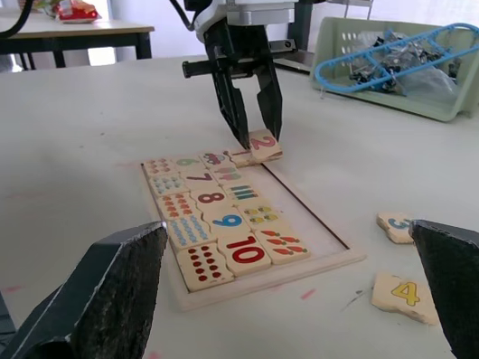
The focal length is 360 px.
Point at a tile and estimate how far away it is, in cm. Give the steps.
Pixel: (246, 255)
Opposite edges: (225, 258), (262, 248)
Size in pixels = √((262 − 225)² + (258 − 248)²) = 38 px
Real size ≈ 2.6 cm
Depth = focal length × real size ÷ size in pixels = 360 × 2.6 ÷ 38 = 24.6 cm
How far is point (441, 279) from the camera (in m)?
0.087
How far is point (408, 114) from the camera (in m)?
0.512
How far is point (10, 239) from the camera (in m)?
0.245
